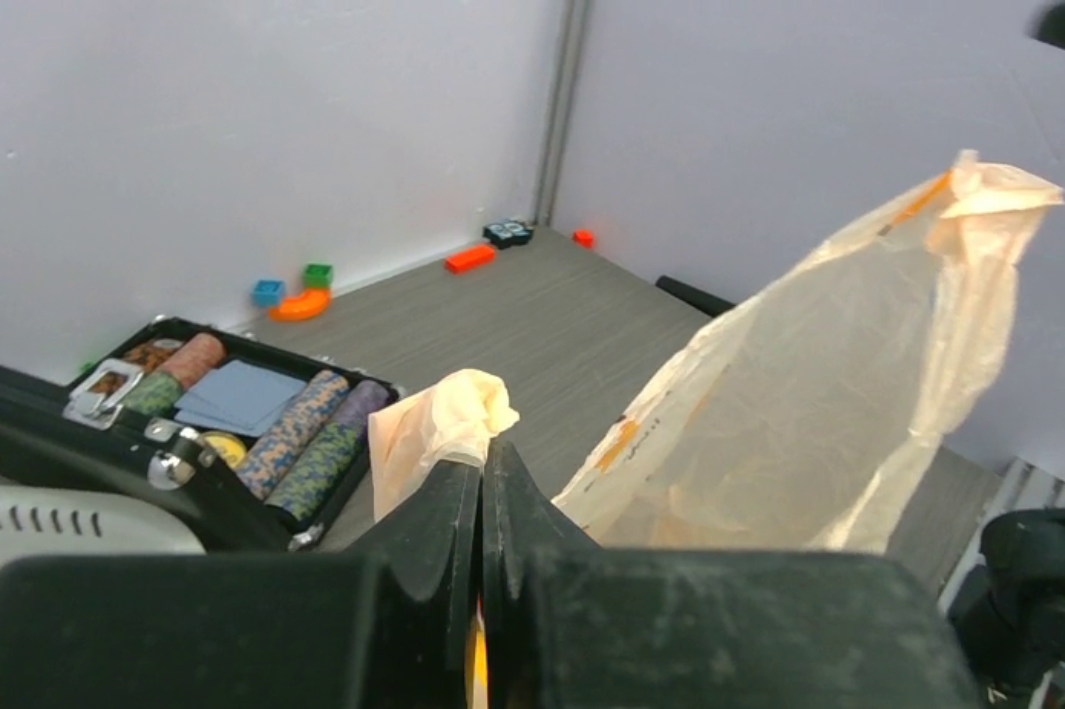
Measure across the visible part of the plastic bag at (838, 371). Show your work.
Actual size ≈ 10.0 cm
Opposite edges: (749, 300), (935, 449)
Apparent size = √((935 − 749)² + (449 − 300)²) = 238 px
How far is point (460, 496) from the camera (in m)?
0.10
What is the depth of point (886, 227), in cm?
29.3
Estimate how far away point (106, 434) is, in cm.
33.6
